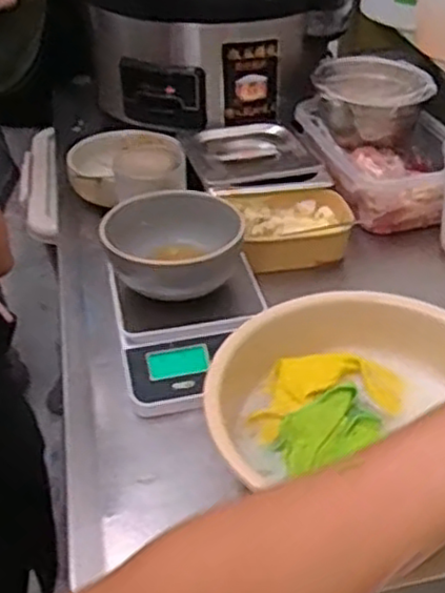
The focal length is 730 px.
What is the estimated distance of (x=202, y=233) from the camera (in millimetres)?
834

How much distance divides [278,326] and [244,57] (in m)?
0.511

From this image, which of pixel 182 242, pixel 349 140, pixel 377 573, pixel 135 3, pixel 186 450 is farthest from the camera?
pixel 135 3

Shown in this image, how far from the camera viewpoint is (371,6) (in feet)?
3.931

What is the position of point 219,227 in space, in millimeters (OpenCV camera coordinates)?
(-1, -77, 833)

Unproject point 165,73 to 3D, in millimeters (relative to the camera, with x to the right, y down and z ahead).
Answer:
(-80, -328, 1113)

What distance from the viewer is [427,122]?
1.070m

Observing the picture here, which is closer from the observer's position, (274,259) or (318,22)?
(274,259)

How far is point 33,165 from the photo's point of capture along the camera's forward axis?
1.327m

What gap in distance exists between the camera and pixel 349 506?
311mm

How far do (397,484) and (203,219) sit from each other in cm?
56.3

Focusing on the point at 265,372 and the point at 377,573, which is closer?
the point at 377,573

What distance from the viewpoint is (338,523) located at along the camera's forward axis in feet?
1.019

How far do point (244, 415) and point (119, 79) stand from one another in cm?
65.7

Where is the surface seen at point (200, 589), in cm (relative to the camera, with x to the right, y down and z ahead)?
(-0.9, 12.5, 30.4)

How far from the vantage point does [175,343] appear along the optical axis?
0.750 metres

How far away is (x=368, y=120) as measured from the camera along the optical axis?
103.4 cm

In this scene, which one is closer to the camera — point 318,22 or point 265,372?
point 265,372

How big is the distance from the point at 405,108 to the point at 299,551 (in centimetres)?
83.9

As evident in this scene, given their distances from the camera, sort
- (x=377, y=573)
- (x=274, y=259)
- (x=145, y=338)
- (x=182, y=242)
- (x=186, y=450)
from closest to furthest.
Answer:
(x=377, y=573)
(x=186, y=450)
(x=145, y=338)
(x=182, y=242)
(x=274, y=259)

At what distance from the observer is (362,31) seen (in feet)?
5.457

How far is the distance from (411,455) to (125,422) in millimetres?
460

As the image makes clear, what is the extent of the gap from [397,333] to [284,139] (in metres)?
0.449
